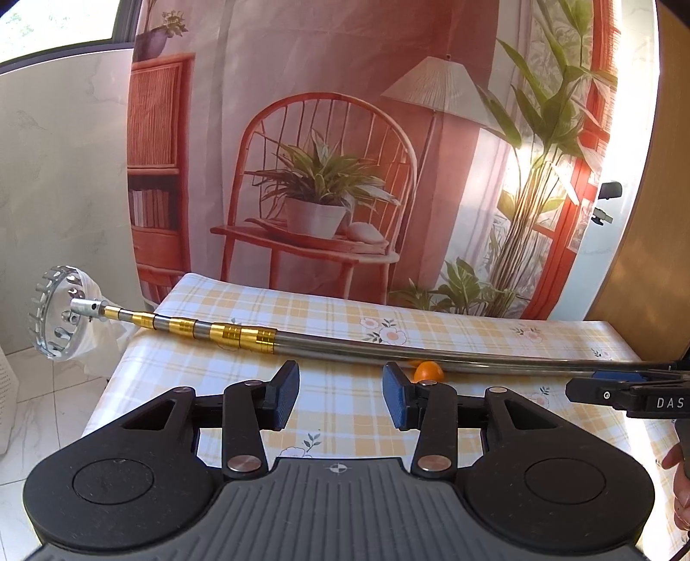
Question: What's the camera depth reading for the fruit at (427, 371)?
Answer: About 0.341 meters.

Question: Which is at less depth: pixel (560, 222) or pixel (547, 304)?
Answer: Pixel (560, 222).

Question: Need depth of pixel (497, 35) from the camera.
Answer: About 0.470 meters.

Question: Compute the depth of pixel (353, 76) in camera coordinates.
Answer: About 0.559 meters.

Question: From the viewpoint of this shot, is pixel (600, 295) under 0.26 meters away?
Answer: No.

